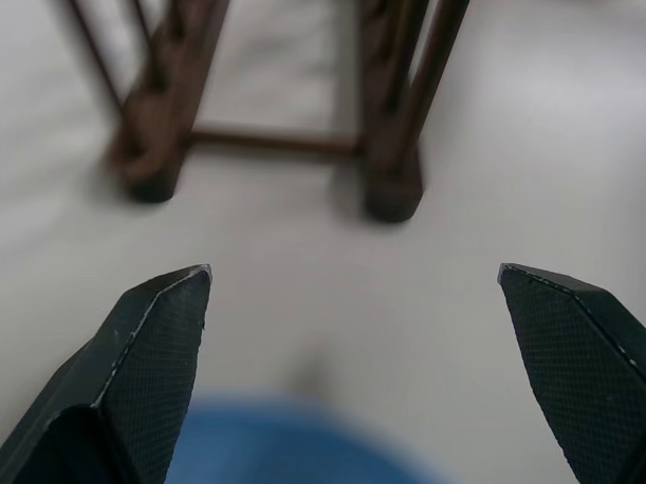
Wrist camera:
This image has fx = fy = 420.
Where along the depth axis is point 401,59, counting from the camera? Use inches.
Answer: approximately 6.5 inches
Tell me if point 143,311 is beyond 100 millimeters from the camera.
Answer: no
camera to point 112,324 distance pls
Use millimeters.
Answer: approximately 67 millimeters
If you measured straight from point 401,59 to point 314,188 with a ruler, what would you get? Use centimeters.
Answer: approximately 6.2 centimeters
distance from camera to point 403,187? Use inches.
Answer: approximately 6.4 inches
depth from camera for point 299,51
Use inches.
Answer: approximately 9.0 inches
